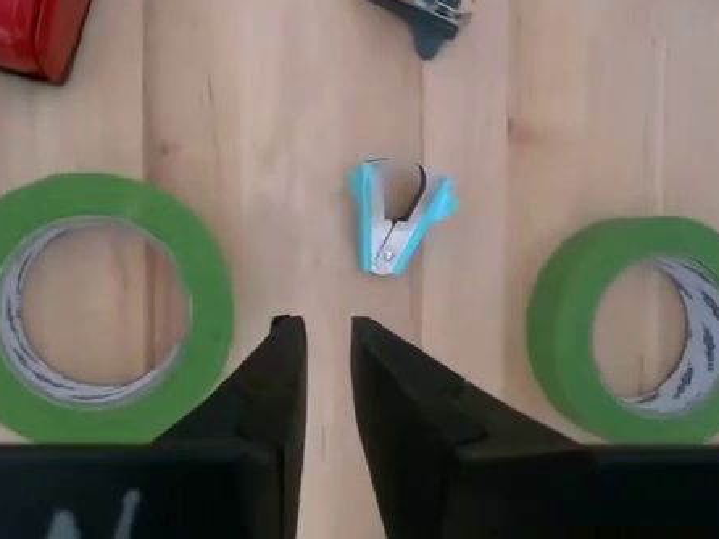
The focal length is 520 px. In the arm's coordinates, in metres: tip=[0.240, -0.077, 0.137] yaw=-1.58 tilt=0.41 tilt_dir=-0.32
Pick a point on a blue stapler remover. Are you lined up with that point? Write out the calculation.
Blue stapler remover: at (397, 215)
Going straight down, the gripper lands at: (266, 305)
Offset right in the image ≈ 0.066 m
Offset up in the image ≈ 0.044 m
Image right, in the arm's axes = (cos(yaw), sin(yaw)) = (cos(-1.58), sin(-1.58)) = (-0.009, -1.000)
Image up, in the arm's axes = (-sin(yaw), cos(yaw)) = (1.000, -0.009)
Move = offset right × image right + offset up × image up = 0.066 × (-0.009, -1.000) + 0.044 × (1.000, -0.009) = (0.043, -0.066) m
Goal = tip + move = (0.240, -0.077) + (0.043, -0.066) = (0.283, -0.143) m
Distance to move = √(0.043² + (-0.066)²) = 0.079 m
Lined up (within 0.02 m)? 0.079 ≥ 0.02, so no
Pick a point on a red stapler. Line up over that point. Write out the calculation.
Red stapler: at (20, 16)
Going straight down, the gripper lands at: (266, 305)
Offset right in the image ≈ -0.098 m
Offset up in the image ≈ 0.112 m
Image right, in the arm's axes = (cos(yaw), sin(yaw)) = (cos(-1.58), sin(-1.58)) = (-0.009, -1.000)
Image up, in the arm's axes = (-sin(yaw), cos(yaw)) = (1.000, -0.009)
Move = offset right × image right + offset up × image up = -0.098 × (-0.009, -1.000) + 0.112 × (1.000, -0.009) = (0.113, 0.097) m
Goal = tip + move = (0.240, -0.077) + (0.113, 0.097) = (0.353, 0.020) m
Distance to move = √(0.113² + 0.097²) = 0.149 m
Lined up before the move (within 0.02 m)? 0.149 ≥ 0.02, so no
